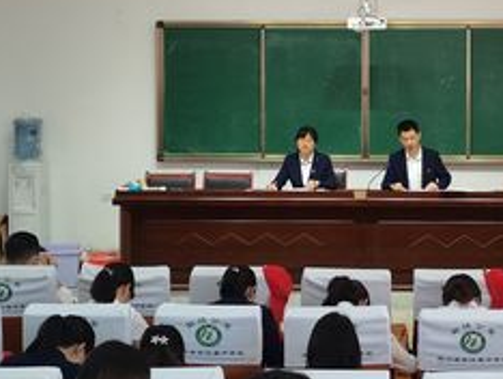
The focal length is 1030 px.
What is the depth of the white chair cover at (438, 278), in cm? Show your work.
Opposite edges: (412, 291), (485, 285)
Physical size ~ 35.2 cm
Size in the image = sqrt((485 - 412)**2 + (291 - 285)**2) = 73 px
Distance from the camera = focal length * physical size / size in the image = 1030 * 35.2 / 73 = 496.7 cm
